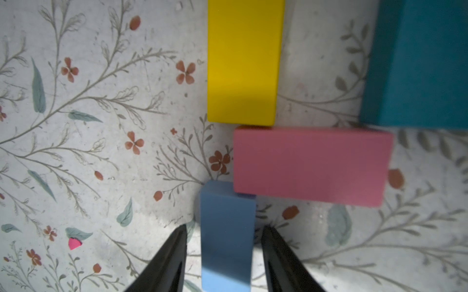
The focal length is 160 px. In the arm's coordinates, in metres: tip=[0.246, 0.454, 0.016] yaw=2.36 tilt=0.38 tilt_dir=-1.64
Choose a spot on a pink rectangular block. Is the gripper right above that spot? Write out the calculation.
Pink rectangular block: at (329, 171)
Spot straight below the gripper: (228, 236)
Gap right in the image ≈ 0.045 m
Gap up in the image ≈ 0.044 m
Image right, in the arm's axes = (cos(yaw), sin(yaw)) = (cos(2.36), sin(2.36)) = (-0.710, 0.704)
Image up, in the arm's axes = (-sin(yaw), cos(yaw)) = (-0.704, -0.710)
Move = gap right · image right + gap up · image up = 0.045 · (-0.710, 0.704) + 0.044 · (-0.704, -0.710) = (-0.063, 0.000) m
Target = tip + move = (0.246, 0.454) + (-0.063, 0.000) = (0.183, 0.454) m
Distance to move = √((-0.063)² + 0.000²) = 0.063 m
Lined up (within 0.02 m)? 0.063 ≥ 0.02, so no
